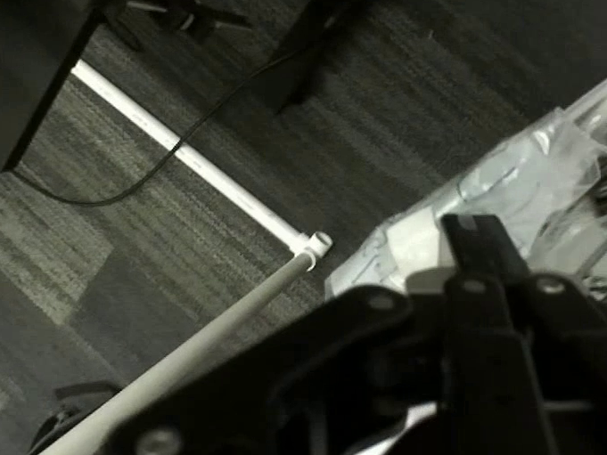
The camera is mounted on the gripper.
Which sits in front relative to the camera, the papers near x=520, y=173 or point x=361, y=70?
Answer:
The papers near x=520, y=173, I think.
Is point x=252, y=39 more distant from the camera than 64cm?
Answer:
yes
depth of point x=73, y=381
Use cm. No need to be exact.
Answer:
Maybe 155cm.
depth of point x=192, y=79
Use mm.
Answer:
About 1291mm.
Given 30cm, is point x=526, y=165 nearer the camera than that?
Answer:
yes
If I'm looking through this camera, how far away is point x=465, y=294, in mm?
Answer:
It's 122mm away.
